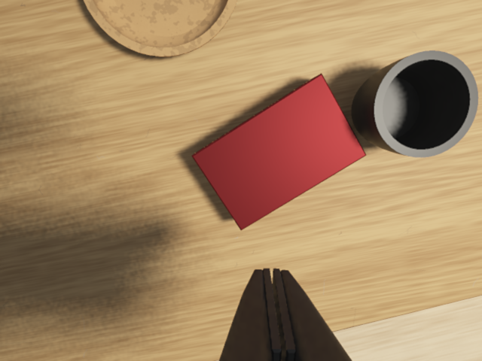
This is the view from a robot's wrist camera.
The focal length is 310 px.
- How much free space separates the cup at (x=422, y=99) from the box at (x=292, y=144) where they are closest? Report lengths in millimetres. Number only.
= 5
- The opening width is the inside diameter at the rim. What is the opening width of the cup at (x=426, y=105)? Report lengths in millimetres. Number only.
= 40
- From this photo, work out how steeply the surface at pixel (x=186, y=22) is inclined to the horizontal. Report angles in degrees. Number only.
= 0
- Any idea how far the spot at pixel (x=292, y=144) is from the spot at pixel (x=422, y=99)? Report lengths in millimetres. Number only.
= 79
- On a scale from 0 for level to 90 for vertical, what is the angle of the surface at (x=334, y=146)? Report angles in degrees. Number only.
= 0
